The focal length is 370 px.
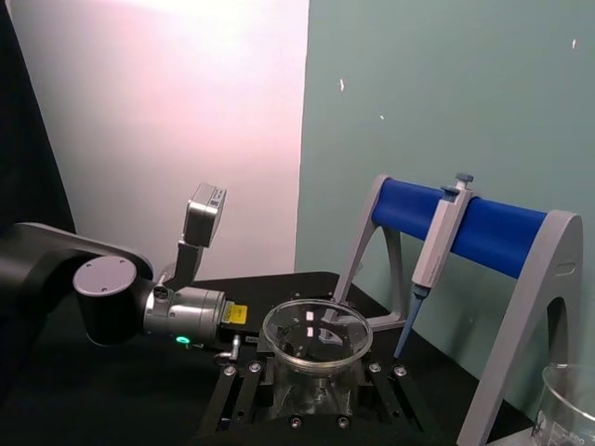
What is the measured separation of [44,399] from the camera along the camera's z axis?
432 mm

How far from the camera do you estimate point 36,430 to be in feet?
1.267

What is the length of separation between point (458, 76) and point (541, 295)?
35.6 cm

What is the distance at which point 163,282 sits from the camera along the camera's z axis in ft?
1.153

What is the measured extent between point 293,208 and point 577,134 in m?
0.812

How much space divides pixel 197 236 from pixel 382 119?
531mm

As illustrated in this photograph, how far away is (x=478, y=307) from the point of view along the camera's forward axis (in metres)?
0.529

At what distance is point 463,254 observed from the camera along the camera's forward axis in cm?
41.1

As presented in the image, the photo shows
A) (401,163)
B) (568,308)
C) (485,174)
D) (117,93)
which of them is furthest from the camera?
(117,93)

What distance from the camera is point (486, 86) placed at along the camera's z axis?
1.631 ft

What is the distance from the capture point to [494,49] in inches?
19.07

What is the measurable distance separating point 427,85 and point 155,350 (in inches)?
23.56

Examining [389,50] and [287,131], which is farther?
[287,131]

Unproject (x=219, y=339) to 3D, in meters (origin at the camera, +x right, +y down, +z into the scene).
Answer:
(-0.079, 0.122, 0.382)

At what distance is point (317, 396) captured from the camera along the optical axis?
0.137 m

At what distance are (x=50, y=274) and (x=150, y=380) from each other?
0.196 meters

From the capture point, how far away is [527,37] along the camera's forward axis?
0.442 meters

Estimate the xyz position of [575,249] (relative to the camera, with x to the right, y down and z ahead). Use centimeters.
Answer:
(25.7, 2.4, 33.1)

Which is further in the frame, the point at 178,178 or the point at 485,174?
the point at 178,178

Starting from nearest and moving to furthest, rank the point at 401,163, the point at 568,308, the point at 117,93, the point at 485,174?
the point at 568,308
the point at 485,174
the point at 401,163
the point at 117,93

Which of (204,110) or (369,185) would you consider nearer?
(369,185)

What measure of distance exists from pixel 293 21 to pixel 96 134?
59.5 centimetres

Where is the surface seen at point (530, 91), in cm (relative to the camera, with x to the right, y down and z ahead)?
(28.6, -16.0, 44.1)
